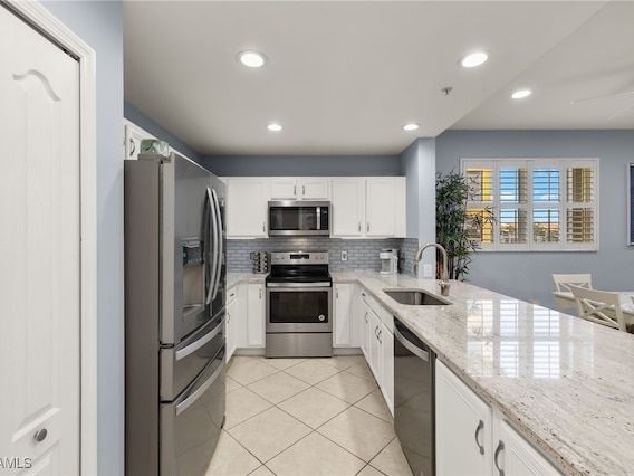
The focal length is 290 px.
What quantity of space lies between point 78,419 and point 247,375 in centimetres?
216

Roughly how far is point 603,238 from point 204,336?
5168 mm

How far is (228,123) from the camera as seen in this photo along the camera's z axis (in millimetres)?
2851

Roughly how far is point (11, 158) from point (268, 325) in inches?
118

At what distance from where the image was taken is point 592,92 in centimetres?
290

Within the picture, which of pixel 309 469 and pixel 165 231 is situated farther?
pixel 309 469

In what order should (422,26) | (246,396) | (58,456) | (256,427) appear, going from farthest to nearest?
1. (246,396)
2. (256,427)
3. (422,26)
4. (58,456)

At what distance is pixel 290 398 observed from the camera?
103 inches

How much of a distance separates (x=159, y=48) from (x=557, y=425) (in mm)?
2361

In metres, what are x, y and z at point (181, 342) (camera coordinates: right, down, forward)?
(-0.67, 0.51, 1.42)

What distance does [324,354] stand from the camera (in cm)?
351

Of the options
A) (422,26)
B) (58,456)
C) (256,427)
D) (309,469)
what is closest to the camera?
(58,456)

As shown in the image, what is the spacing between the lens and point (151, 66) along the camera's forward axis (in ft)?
6.03

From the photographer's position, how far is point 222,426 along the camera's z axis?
2.20 meters

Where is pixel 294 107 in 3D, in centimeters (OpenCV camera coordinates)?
(-20, -112, 250)

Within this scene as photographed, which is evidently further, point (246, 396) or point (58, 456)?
point (246, 396)

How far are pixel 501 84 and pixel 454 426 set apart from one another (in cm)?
221

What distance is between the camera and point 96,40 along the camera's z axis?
1165mm

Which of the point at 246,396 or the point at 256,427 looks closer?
the point at 256,427

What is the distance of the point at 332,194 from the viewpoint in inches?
152

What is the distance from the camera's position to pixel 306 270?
13.2 ft

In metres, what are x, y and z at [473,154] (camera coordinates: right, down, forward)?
(2.14, -1.14, 4.02)

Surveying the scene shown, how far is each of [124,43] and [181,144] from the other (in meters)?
1.91
